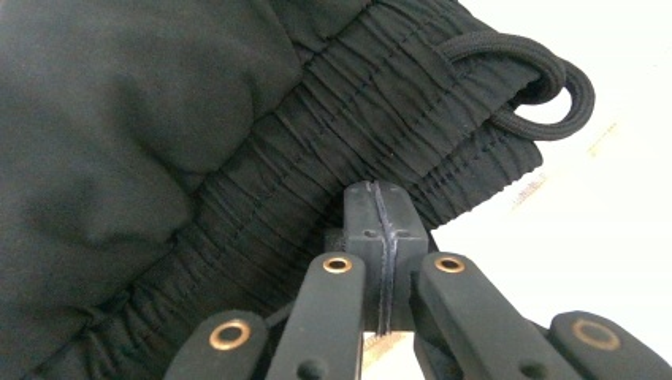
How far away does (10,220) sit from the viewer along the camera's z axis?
2.98 inches

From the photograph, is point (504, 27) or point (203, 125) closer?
point (203, 125)

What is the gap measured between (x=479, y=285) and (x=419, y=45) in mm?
67

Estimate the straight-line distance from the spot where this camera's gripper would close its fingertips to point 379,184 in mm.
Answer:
18

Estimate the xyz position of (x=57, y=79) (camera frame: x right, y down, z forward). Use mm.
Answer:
(-62, -24, 76)

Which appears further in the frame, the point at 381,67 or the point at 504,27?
the point at 504,27

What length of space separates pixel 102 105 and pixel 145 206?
2.6cm

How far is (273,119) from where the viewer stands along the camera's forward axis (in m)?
0.10

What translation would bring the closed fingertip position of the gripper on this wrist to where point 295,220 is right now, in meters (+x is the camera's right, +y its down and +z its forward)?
(-0.022, 0.002, -0.011)

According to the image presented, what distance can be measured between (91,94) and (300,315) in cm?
6.7

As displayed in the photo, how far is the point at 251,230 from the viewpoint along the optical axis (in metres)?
0.10

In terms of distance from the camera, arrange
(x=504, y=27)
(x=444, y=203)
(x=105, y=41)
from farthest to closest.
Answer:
(x=504, y=27) > (x=444, y=203) > (x=105, y=41)

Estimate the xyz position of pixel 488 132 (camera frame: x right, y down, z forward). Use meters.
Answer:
(0.046, -0.018, 0.104)

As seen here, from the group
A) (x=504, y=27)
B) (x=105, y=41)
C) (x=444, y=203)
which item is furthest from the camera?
(x=504, y=27)

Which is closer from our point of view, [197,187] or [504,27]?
[197,187]

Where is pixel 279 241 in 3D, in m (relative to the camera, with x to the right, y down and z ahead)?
(-0.017, 0.015, 0.103)

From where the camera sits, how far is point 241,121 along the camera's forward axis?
0.305 feet

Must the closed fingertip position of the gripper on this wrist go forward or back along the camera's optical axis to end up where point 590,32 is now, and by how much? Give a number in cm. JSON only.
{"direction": "forward", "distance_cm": 2.9}

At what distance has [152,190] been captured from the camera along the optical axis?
8.8 cm

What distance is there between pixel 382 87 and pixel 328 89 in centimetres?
1.5

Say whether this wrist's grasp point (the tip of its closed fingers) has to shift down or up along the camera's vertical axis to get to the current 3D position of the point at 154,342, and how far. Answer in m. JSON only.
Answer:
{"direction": "down", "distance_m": 0.038}

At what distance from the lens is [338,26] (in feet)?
0.31

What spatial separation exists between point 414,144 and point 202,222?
0.218 ft

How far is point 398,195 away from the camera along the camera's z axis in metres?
0.09

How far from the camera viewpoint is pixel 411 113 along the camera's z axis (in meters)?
0.10

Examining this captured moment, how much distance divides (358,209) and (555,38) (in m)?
0.12

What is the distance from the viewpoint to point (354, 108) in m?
0.10
